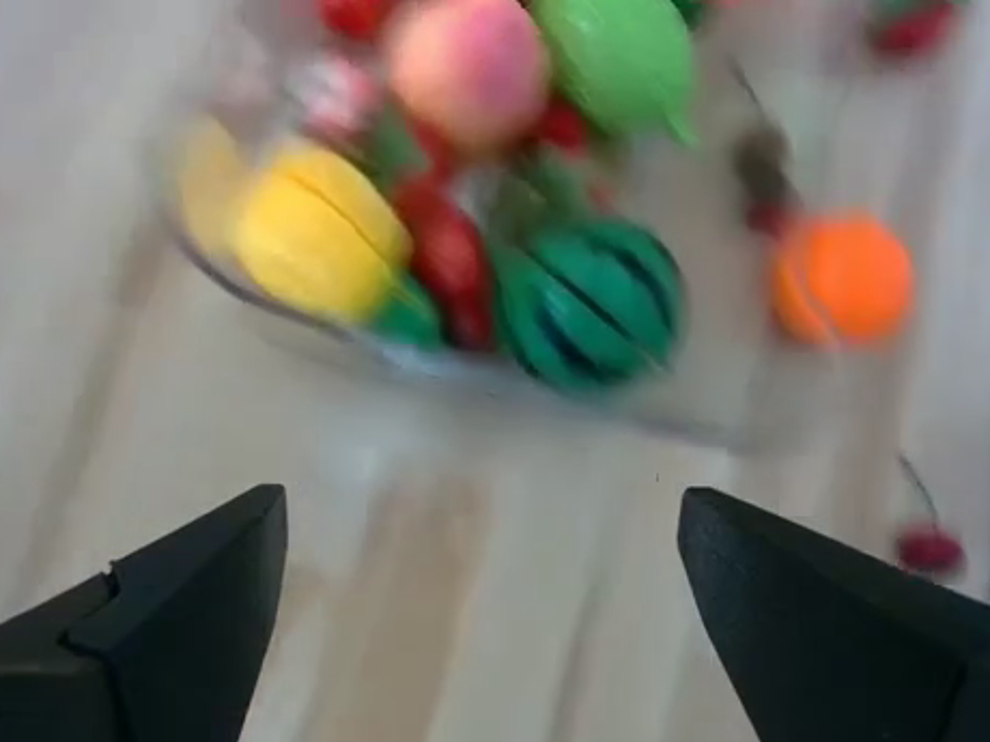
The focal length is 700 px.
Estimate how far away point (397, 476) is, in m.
0.253
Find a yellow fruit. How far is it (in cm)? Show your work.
Location: (319, 237)
Edge pixels: (254, 189), (390, 287)
Apparent span = sqrt((390 - 254)^2 + (287 - 189)^2) = 168 px
Actual span: about 5.0 cm
Depth = focal length * actual span / apparent span = 700 * 5.0 / 168 = 20.8 cm
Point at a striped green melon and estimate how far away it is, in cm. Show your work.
Location: (592, 289)
Edge pixels: (499, 327), (681, 282)
Apparent span = sqrt((681 - 499)^2 + (327 - 282)^2) = 187 px
Actual span: about 6.0 cm
Depth = focal length * actual span / apparent span = 700 * 6.0 / 187 = 22.5 cm
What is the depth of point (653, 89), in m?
0.244
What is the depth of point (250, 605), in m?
0.089
